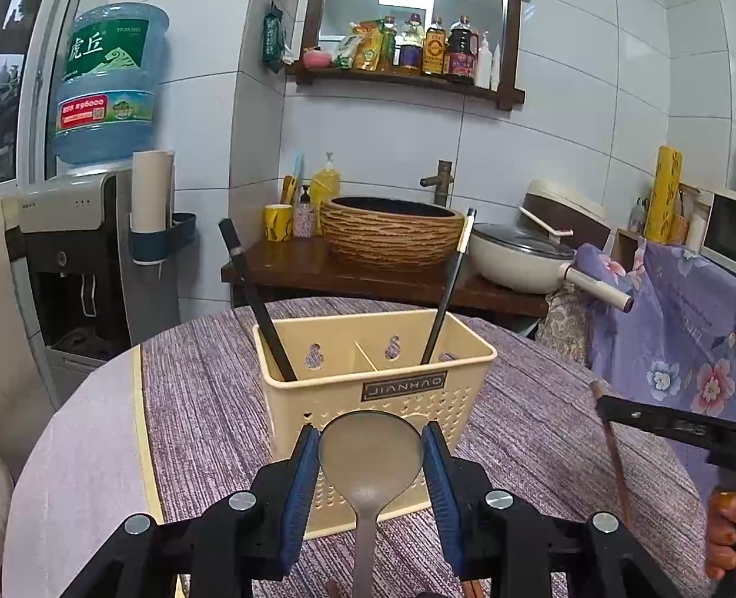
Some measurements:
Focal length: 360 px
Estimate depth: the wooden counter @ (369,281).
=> ~31.5 in
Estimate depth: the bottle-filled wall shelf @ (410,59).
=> ~36.5 in
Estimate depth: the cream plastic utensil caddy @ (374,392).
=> ~7.3 in
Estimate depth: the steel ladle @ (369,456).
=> ~4.5 in
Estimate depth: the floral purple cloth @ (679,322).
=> ~30.3 in
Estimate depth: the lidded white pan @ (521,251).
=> ~30.0 in
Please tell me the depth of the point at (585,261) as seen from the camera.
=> ~31.6 in
